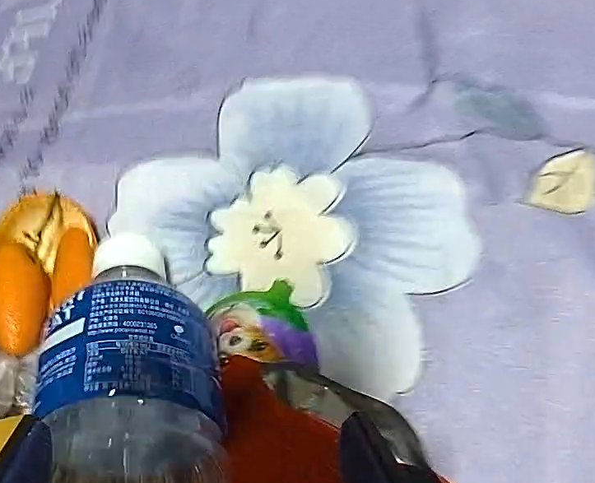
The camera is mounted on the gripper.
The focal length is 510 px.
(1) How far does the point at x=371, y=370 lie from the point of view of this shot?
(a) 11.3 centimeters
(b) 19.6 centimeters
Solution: b
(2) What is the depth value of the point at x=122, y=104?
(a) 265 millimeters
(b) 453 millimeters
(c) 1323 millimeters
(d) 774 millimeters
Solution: a
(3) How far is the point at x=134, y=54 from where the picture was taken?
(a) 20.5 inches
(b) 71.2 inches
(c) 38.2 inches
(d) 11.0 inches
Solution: d
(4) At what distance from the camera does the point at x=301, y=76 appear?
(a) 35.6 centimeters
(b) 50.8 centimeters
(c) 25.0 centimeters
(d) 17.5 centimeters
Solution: c
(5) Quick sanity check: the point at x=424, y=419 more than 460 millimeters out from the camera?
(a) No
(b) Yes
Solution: a
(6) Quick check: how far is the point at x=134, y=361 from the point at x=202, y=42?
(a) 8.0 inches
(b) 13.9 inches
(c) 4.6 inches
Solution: a
